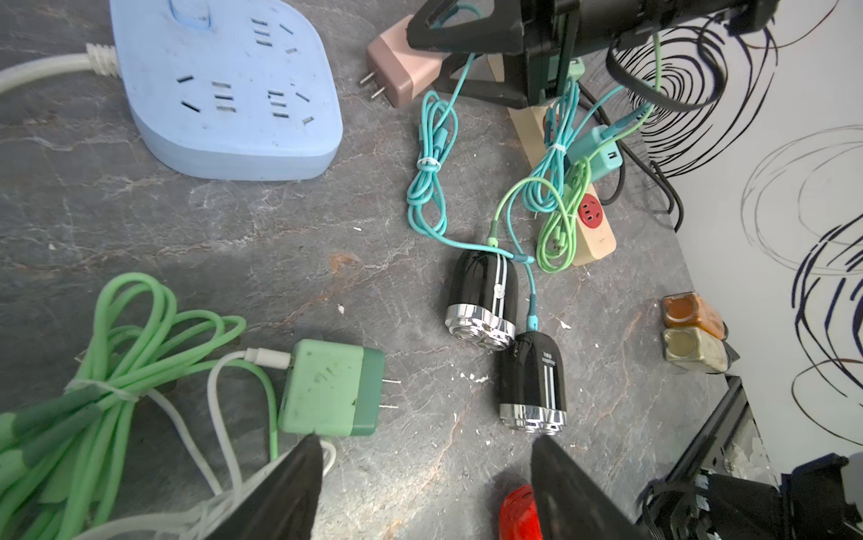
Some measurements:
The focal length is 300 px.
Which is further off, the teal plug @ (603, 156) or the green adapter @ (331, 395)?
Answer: the teal plug
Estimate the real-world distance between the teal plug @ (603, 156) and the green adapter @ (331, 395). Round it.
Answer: about 29 cm
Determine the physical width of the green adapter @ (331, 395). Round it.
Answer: about 5 cm
